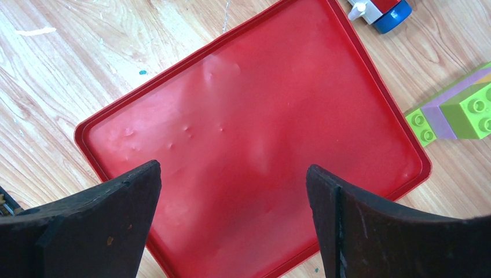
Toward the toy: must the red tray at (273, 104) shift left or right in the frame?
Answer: right
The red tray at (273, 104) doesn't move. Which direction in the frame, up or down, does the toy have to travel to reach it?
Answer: down
